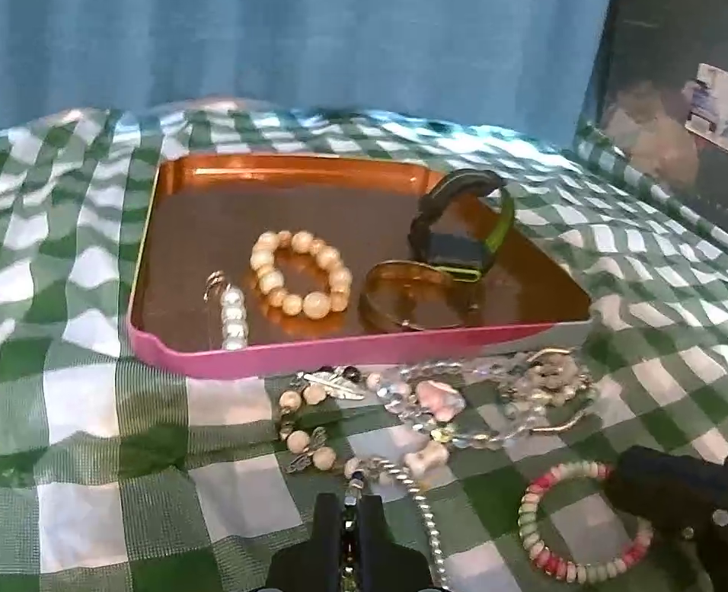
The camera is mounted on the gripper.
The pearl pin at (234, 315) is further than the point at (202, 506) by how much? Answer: Something like 3.0 inches.
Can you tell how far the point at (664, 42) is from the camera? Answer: Somewhere near 20.9 inches.
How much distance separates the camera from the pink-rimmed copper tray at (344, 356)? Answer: Roughly 7.7 inches.
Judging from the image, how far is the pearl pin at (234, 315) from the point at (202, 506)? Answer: The distance is about 3.8 inches.
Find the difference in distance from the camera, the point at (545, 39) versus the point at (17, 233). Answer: Around 13.2 inches, I think.
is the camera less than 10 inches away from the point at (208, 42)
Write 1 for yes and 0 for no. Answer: 0
